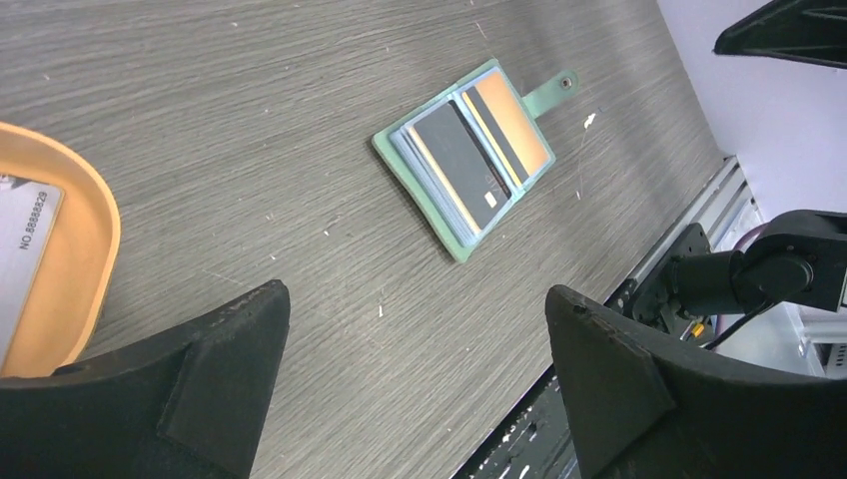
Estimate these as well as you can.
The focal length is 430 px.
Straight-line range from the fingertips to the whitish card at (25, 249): 16.2 cm.
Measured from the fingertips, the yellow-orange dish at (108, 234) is 13.5 cm away.
